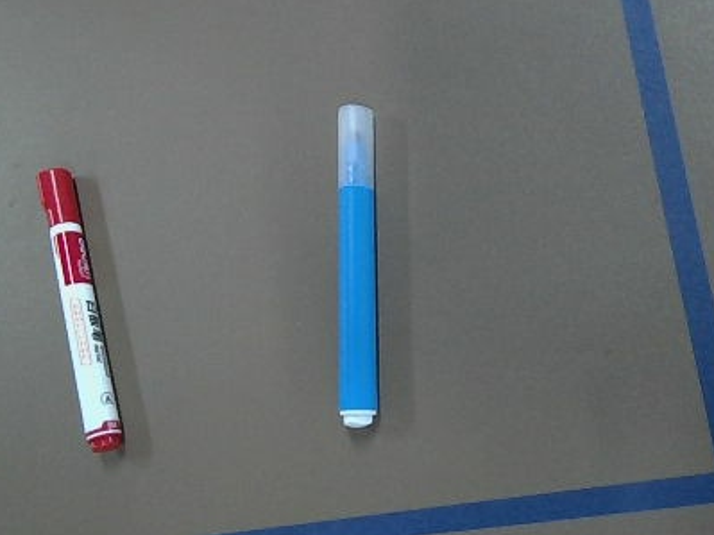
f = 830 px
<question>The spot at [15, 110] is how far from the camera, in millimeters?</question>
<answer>~459 mm</answer>
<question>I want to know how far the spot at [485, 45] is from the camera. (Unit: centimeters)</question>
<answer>~34.3 cm</answer>
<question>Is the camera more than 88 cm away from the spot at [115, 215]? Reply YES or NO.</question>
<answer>NO</answer>
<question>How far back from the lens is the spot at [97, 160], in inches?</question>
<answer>~16.8 in</answer>
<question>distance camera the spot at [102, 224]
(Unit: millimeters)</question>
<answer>~416 mm</answer>
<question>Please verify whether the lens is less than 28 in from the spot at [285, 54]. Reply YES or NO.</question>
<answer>YES</answer>
